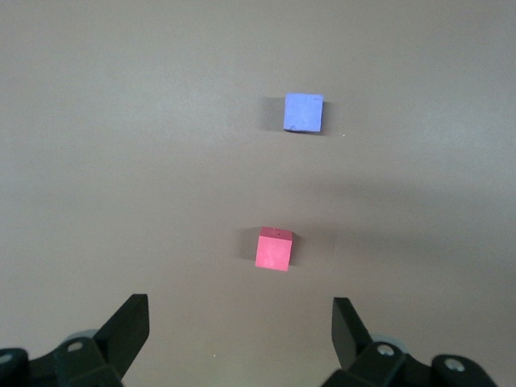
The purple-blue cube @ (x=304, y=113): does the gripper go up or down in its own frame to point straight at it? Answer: up
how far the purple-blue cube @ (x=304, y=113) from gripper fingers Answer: around 415 millimetres
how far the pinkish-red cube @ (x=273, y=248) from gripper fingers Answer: around 401 millimetres
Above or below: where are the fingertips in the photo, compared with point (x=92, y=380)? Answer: above
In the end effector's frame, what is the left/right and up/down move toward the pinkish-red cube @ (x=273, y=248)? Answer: right: 33 millimetres; down: 66 millimetres
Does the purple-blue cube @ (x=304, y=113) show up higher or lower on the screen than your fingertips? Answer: higher
